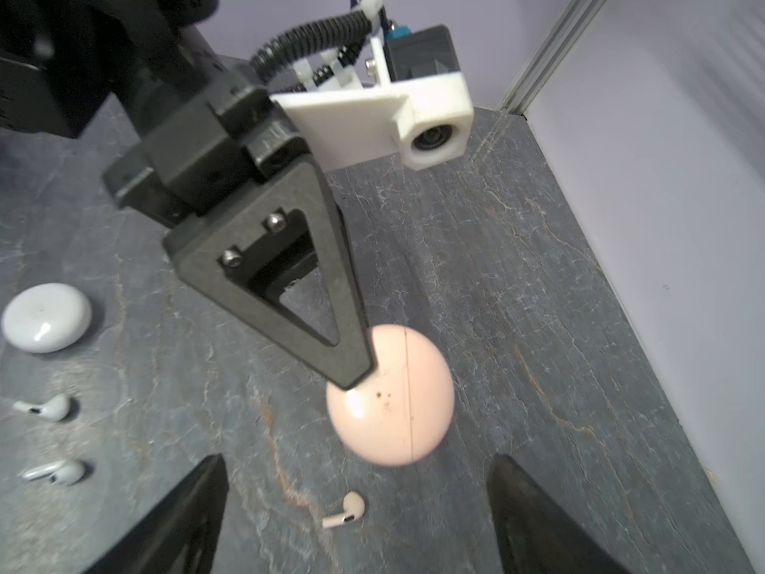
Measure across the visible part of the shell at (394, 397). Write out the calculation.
Real span ≈ 4.9 cm
Endpoints: (354, 451), (435, 346)
Apparent span = √((435 - 354)² + (451 - 346)²) = 133 px
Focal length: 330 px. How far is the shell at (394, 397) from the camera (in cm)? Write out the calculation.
Distance = focal length × real span / apparent span = 330 × 4.9 / 133 = 12.2 cm
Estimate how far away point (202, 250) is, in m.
0.108
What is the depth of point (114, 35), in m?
0.126
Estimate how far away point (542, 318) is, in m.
0.394
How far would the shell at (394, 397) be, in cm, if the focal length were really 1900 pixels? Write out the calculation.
Distance = focal length × real span / apparent span = 1900 × 4.9 / 133 = 70.0 cm
